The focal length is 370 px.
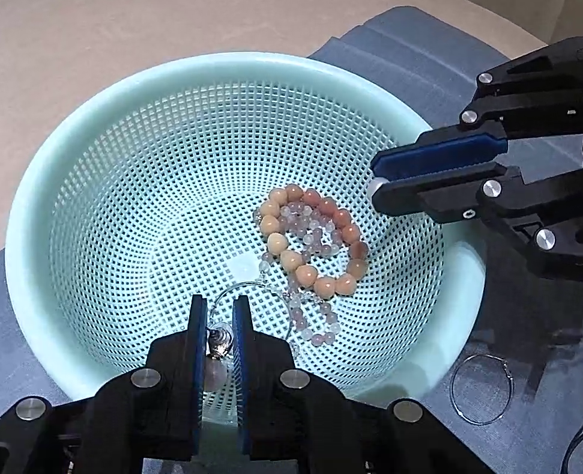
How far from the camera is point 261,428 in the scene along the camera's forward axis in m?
0.07

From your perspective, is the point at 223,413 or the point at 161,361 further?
the point at 223,413

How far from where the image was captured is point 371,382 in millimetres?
122

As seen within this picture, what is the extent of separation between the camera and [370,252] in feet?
0.69

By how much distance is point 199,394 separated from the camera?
0.08 meters

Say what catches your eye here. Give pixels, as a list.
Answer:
- small charm (218, 341)

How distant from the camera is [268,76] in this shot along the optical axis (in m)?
0.20

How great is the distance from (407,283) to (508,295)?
103 mm

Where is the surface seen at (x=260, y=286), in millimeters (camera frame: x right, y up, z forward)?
(-17, -27, 201)

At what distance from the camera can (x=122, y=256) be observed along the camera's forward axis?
0.19 meters

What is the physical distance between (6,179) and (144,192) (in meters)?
0.13

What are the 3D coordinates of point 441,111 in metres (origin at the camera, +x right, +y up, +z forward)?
(0.141, 0.109, 0.302)

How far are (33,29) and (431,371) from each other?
56.0 cm

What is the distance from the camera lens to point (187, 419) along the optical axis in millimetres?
69

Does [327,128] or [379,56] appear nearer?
[327,128]

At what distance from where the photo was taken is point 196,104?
202 mm

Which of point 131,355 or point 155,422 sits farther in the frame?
point 131,355

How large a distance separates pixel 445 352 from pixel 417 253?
66 mm
